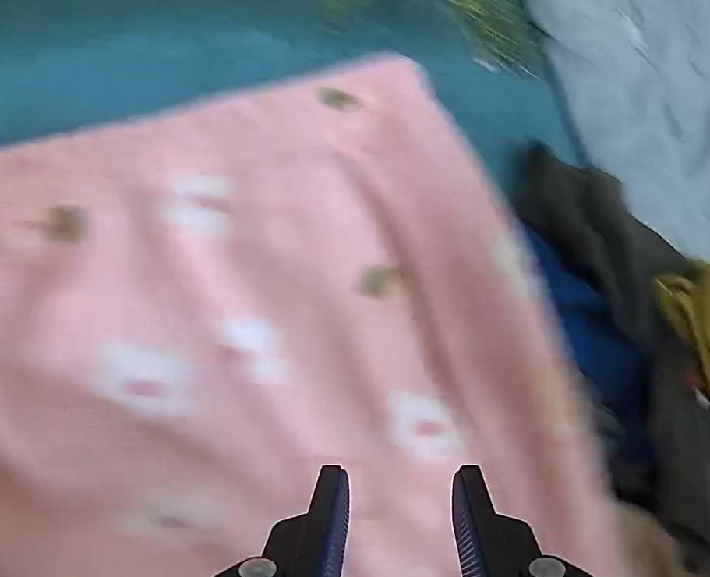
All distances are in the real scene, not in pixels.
What's the distance between pixel (595, 51) and pixel (243, 65)?
Answer:
39.0 cm
pixel (129, 567) further from lens than pixel (105, 313)
True or false?
Answer:
false
Check the photo: how much farther is pixel (243, 65) than pixel (17, 226)?
Answer:
8.5 cm
If you measured straight from pixel (129, 567) to pixel (165, 6) with a ruler, what would you get?
Answer:
25.2 cm
pixel (165, 6) vs pixel (595, 51), which is further away
Answer:
pixel (595, 51)
How far from the camera would you say pixel (451, 212) is?
Answer:
23.5 cm
How far apart, point to point, are pixel (17, 226) and pixel (105, 313)?
Answer:
4.9 cm
